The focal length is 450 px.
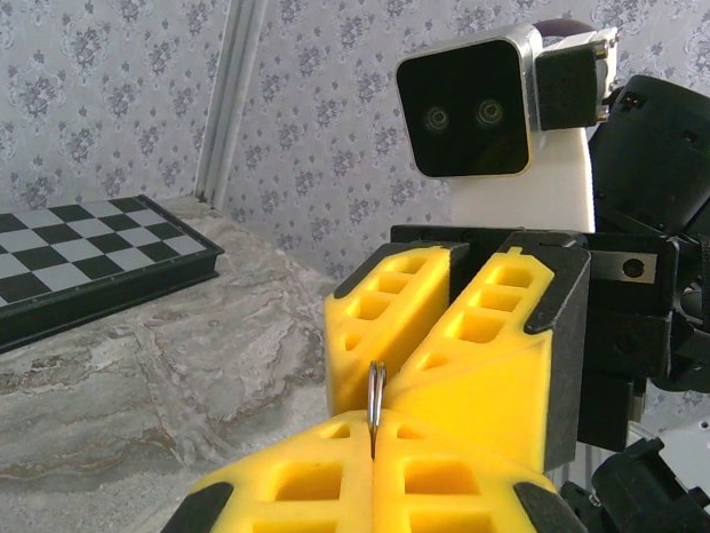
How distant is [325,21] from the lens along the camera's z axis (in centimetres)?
71.3

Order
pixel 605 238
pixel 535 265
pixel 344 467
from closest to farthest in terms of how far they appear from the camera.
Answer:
pixel 344 467 → pixel 535 265 → pixel 605 238

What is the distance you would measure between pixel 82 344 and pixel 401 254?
43.9 centimetres

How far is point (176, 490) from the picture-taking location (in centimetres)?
36.6

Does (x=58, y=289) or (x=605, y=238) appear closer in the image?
(x=605, y=238)

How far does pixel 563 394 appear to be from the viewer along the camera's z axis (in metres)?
0.107

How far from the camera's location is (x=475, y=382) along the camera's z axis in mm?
92

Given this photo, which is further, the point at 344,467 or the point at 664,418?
the point at 664,418

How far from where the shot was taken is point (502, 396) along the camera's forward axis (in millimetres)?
93

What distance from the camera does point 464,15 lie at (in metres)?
0.626

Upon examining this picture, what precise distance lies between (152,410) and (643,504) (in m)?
0.432

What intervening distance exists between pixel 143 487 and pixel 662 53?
729 mm

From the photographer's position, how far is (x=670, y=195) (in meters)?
0.184

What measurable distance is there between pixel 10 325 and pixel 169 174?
1.466 feet

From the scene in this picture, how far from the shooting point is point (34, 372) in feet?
1.363

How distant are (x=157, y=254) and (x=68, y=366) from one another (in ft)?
0.586

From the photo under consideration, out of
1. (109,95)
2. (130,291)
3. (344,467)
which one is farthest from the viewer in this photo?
(109,95)

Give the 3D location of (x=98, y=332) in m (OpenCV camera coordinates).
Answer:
(-0.274, 0.070, 0.482)

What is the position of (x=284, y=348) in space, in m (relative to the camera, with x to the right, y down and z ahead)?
(-0.088, 0.102, 0.561)

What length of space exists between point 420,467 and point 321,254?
2.544ft

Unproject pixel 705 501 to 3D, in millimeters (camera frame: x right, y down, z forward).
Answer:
(265, 177, 328)

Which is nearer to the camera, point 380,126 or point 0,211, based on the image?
point 0,211

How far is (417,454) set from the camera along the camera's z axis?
71mm
